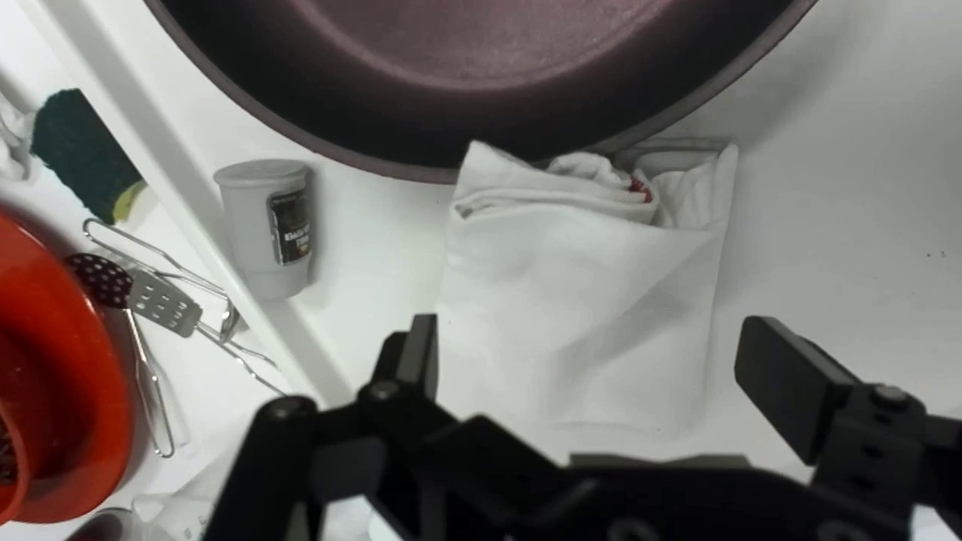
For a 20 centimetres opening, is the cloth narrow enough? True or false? true
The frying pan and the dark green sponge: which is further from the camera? dark green sponge
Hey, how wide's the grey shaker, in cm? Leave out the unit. 4.4
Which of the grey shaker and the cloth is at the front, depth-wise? cloth
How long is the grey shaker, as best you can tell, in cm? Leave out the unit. 7.6
